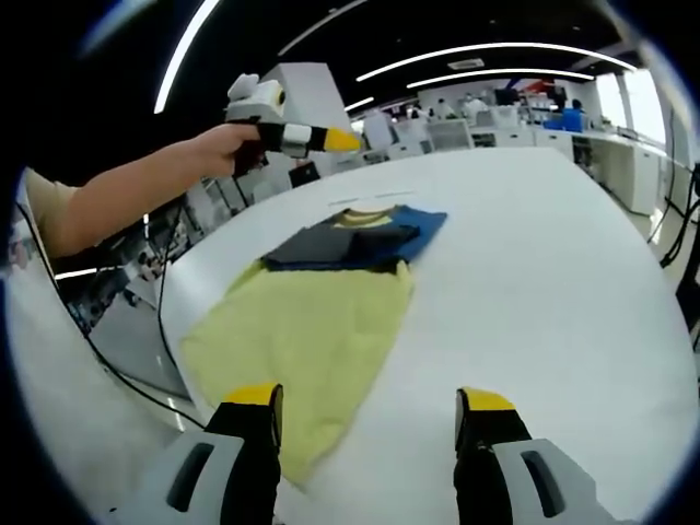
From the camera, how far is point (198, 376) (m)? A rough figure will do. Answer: The depth is 0.22 m.
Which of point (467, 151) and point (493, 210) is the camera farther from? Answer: Point (467, 151) is further.
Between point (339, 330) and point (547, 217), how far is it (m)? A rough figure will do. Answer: The distance is about 0.31 m.
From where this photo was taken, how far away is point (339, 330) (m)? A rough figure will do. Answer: The depth is 0.21 m.
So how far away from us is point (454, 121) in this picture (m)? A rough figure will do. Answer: Looks like 1.65 m.
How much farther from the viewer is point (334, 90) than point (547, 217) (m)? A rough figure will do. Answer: Around 2.40 m, I think.
